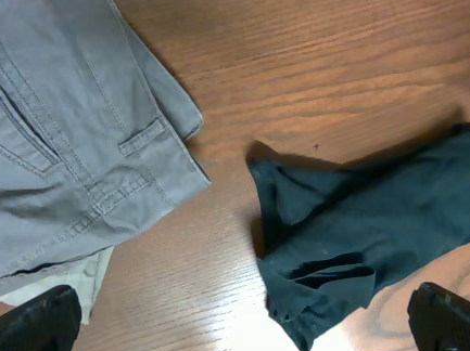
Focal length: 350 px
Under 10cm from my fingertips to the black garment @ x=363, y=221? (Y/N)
N
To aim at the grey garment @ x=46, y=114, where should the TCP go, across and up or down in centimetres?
14.9cm left; 0.0cm up
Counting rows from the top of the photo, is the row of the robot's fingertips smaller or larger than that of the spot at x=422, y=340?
smaller
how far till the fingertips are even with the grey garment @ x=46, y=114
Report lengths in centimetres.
~18.5cm
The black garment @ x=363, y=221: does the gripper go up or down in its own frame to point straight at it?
down
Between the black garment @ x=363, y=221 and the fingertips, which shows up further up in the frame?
the black garment @ x=363, y=221
